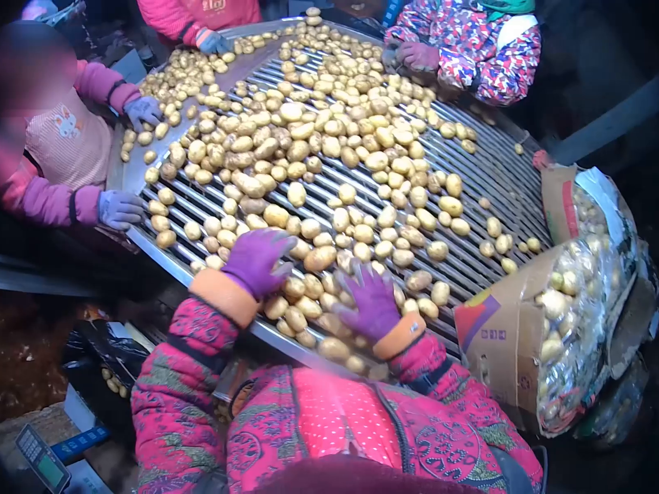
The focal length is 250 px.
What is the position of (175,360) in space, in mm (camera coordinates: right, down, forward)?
(-198, 146, 259)

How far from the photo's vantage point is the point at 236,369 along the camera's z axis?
889 millimetres

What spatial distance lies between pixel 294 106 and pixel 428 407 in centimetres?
62.9

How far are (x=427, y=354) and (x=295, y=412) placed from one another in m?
0.221

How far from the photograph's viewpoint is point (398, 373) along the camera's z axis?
1.243 feet

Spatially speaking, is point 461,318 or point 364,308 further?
point 461,318

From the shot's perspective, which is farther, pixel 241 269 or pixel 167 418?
pixel 241 269

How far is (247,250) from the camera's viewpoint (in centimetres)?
37.6

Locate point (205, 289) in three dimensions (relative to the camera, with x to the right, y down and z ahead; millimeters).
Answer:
(-167, 57, 311)

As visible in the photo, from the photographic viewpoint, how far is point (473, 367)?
17.32 inches

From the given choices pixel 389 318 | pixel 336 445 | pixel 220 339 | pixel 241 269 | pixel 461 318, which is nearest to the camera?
pixel 336 445

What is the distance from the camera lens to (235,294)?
1.044 ft

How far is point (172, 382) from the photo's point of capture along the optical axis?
24.0 centimetres

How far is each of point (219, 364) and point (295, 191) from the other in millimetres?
370

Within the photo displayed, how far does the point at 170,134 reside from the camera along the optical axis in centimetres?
56.8

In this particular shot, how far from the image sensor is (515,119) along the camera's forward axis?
79.5 cm

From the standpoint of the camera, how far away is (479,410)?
0.247 m

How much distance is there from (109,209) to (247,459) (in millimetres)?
566

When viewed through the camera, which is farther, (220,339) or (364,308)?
(364,308)

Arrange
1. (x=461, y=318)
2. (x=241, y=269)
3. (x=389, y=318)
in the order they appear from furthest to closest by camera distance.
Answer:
(x=461, y=318)
(x=389, y=318)
(x=241, y=269)

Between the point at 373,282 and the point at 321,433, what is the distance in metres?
0.296

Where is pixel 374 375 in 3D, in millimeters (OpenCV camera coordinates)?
(92, 258, 459)

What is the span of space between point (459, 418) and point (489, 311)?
0.951 feet
